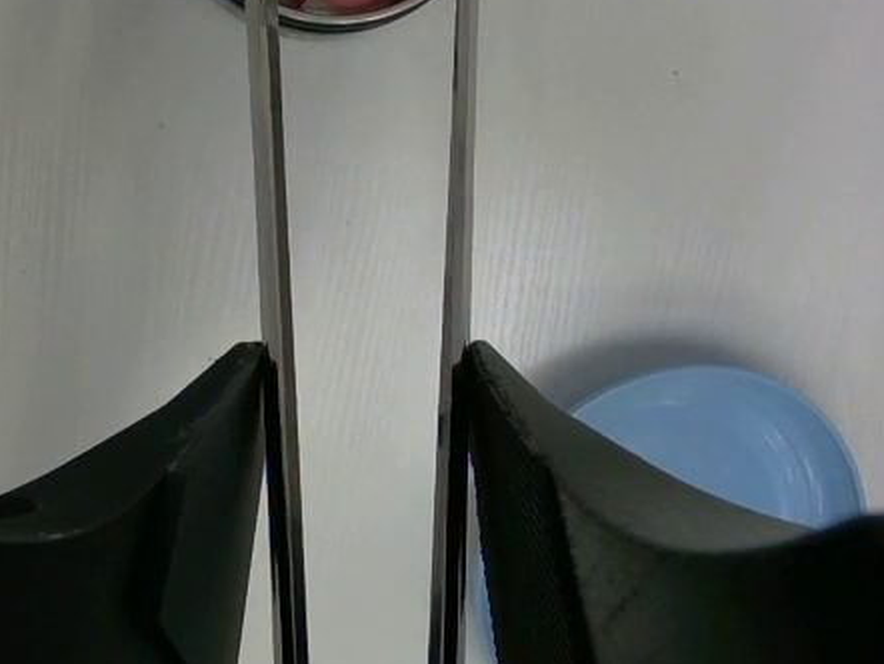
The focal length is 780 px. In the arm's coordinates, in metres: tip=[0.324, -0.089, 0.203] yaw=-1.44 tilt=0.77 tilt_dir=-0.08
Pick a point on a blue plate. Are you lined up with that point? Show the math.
Blue plate: at (731, 431)
Going straight down, the gripper lands at: (281, 252)
Error right in the image ≈ 0.215 m
Error up in the image ≈ -0.093 m
Image right, in the arm's axes = (cos(yaw), sin(yaw)) = (cos(-1.44), sin(-1.44)) = (0.130, -0.991)
Image up, in the arm's axes = (-sin(yaw), cos(yaw)) = (0.991, 0.130)
Move = error right × image right + error up × image up = 0.215 × (0.130, -0.991) + (-0.093) × (0.991, 0.130) = (-0.064, -0.225) m
Goal = tip + move = (0.324, -0.089) + (-0.064, -0.225) = (0.260, -0.314) m
Length of the move = √((-0.064)² + (-0.225)²) = 0.234 m
Lined up (within 0.02 m)? 0.234 ≥ 0.02, so no
